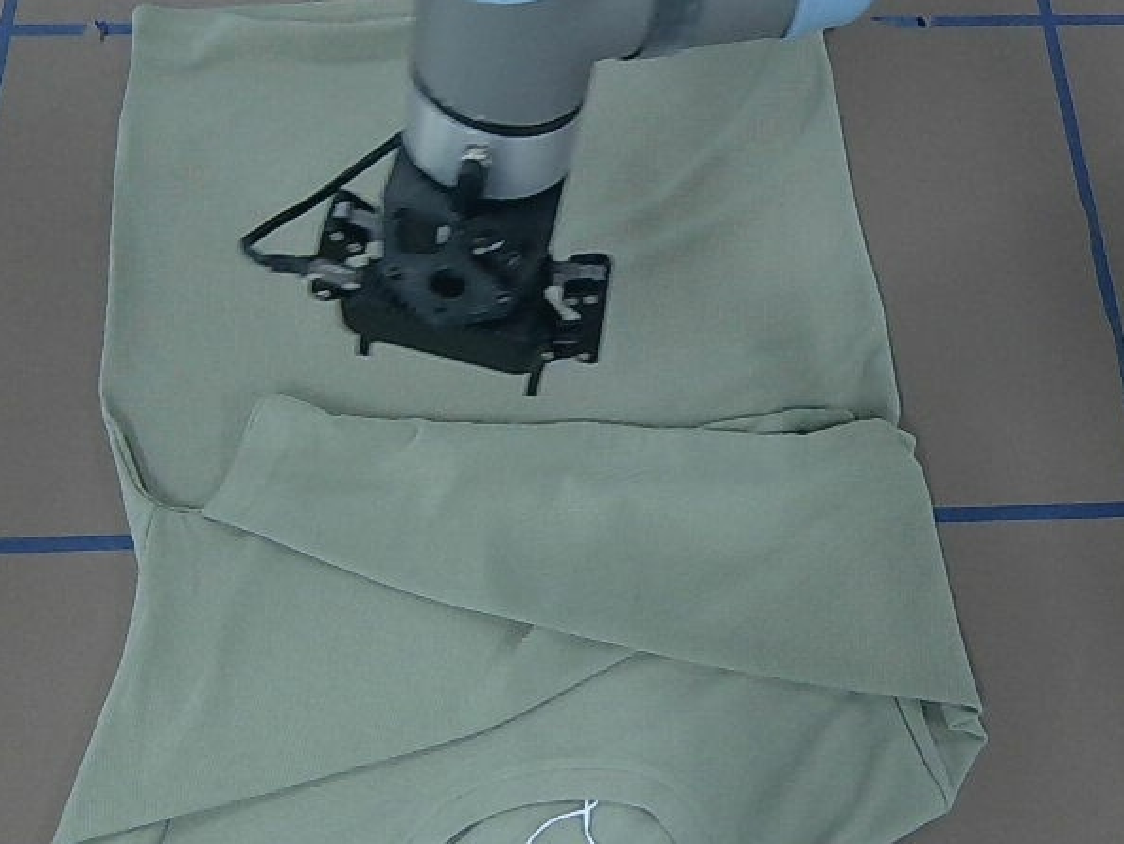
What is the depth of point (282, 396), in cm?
83.9
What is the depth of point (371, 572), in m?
0.810
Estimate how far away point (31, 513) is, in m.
0.820
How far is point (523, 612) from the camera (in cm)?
79.3
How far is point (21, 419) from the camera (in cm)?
84.9
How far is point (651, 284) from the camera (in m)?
0.909
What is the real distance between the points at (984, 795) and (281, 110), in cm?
66.7
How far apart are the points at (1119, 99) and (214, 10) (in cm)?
69.2
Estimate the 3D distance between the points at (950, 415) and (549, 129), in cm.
44.7
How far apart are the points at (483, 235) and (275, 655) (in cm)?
36.5
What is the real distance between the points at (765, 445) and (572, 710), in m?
0.204
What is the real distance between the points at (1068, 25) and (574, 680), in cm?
63.3
